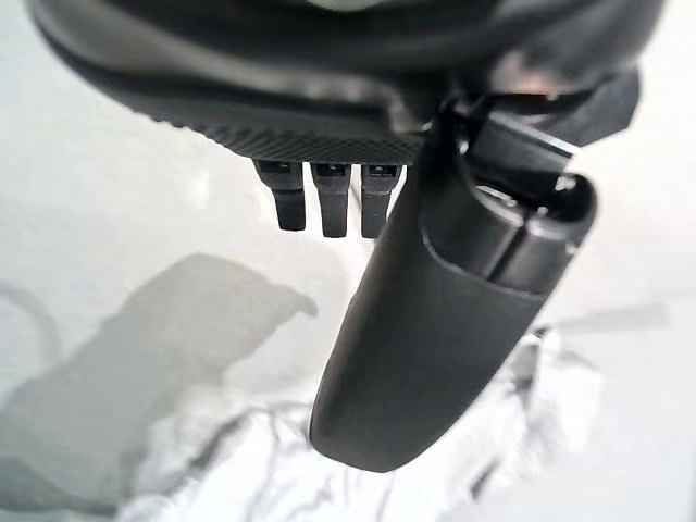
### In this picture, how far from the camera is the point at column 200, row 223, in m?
0.243 m

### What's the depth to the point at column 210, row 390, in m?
0.254 m

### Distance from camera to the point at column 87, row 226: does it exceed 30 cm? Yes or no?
no

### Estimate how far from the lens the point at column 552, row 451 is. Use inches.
14.6 in

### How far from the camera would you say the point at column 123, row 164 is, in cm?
21.0 cm

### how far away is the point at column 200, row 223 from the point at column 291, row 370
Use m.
0.149 m

